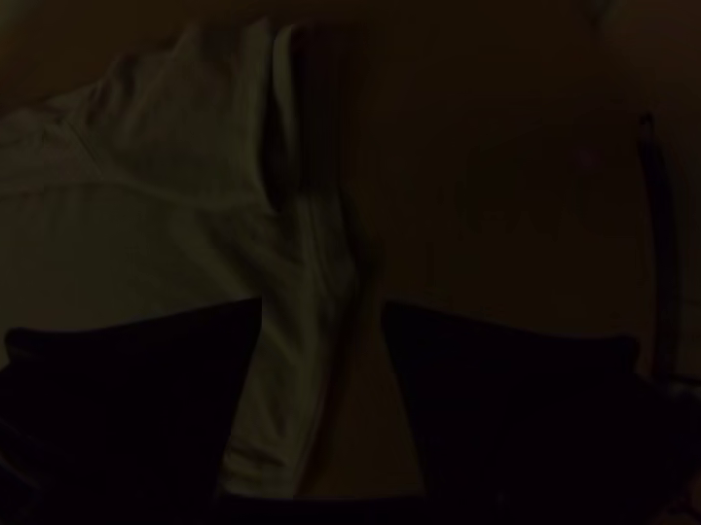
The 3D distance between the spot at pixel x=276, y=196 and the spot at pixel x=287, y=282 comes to 5.7 centimetres.
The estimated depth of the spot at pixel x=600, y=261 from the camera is 22.1 centimetres.
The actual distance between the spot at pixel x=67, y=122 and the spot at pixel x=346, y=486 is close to 39.1 centimetres.
